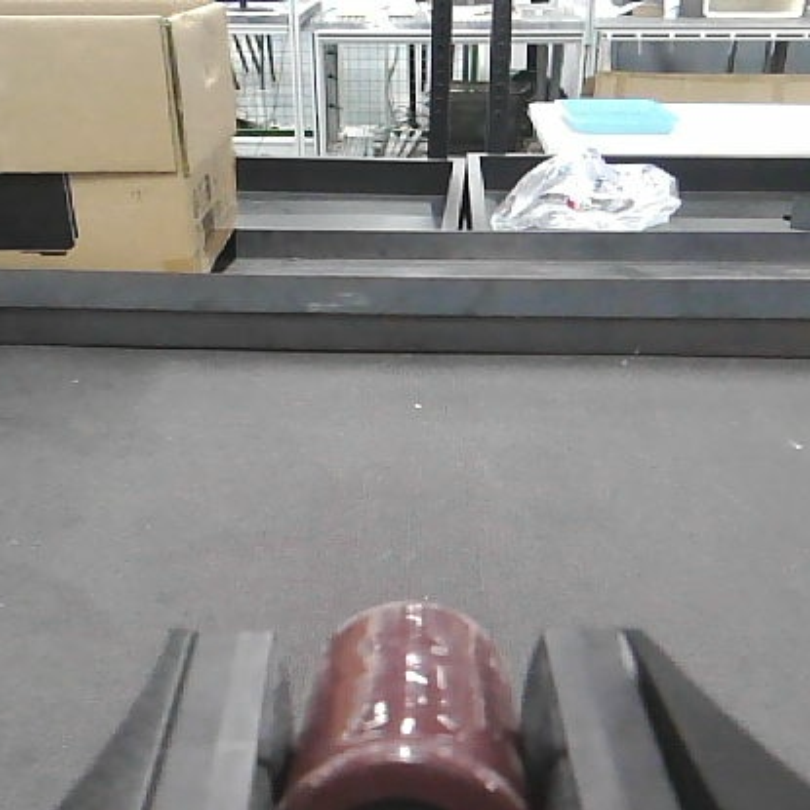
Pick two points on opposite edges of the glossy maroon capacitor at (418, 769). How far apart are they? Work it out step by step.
Physical span ~ 2.3 cm
Endpoints: (289, 769), (522, 769)
Span in the image = 522 - 289 = 233 px
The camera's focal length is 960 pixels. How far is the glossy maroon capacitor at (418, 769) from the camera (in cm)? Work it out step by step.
Distance = focal length * physical span / span in the image = 960 * 2.3 / 233 = 9.5 cm
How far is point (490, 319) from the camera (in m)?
0.873
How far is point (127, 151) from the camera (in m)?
0.852
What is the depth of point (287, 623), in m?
0.562
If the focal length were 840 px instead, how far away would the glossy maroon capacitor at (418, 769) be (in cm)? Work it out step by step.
Distance = focal length * physical span / span in the image = 840 * 2.3 / 233 = 8.3 cm
